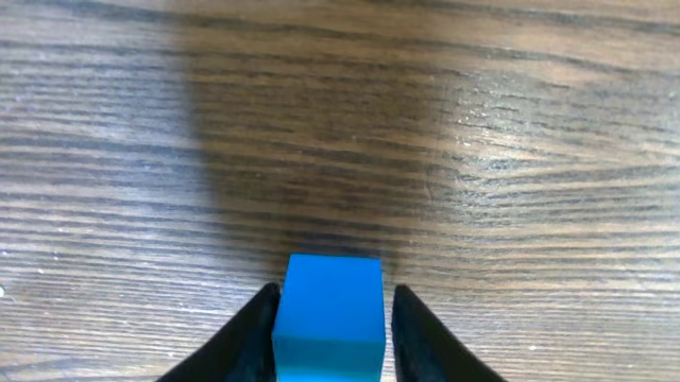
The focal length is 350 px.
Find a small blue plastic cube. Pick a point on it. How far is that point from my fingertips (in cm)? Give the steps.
Where the fingertips would meet: at (339, 301), depth ≈ 9.9 cm
Small blue plastic cube: at (329, 325), depth ≈ 7.7 cm
Ahead = object depth − fingertip depth = 7.7 − 9.9 = -2.2 cm
Right of the fingertips ≈ -0.2 cm
Down from the fingertips ≈ -0.2 cm
Total distance = √(ahead² + right² + down²) = √((-2.2)² + (-0.2)² + (-0.2)²) = 2.2 cm
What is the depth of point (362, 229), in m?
0.094
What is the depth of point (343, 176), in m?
0.085
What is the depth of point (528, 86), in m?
0.072
